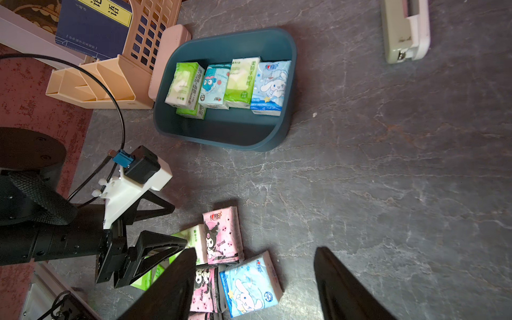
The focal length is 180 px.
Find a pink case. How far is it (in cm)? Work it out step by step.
Location: (176, 35)
Endpoints: (150, 81), (182, 25)
Span in pixels = √((182 − 150)² + (81 − 25)²) = 64 px
True span ≈ 13.6 cm
Distance = focal length × true span ÷ span in pixels = 180 × 13.6 ÷ 64 = 38.2 cm
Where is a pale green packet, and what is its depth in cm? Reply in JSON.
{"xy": [237, 96], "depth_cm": 29.0}
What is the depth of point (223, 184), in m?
0.310
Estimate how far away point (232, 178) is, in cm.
30.5
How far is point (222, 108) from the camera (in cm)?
32.5
